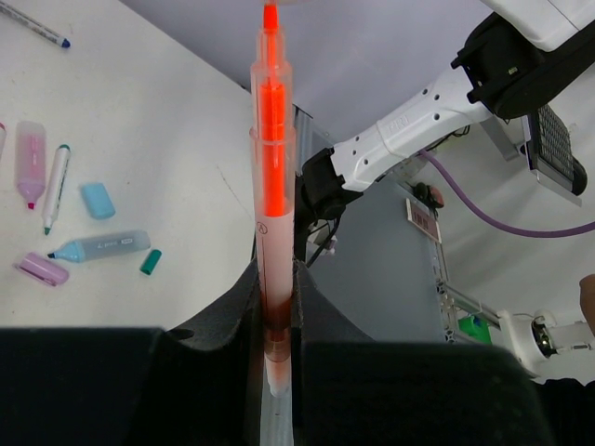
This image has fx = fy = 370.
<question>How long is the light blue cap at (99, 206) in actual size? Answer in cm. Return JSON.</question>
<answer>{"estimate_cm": 4.5}</answer>
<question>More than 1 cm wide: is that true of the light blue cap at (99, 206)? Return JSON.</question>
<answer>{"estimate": true}</answer>
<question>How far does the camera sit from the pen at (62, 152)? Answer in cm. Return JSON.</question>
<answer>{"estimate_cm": 40.8}</answer>
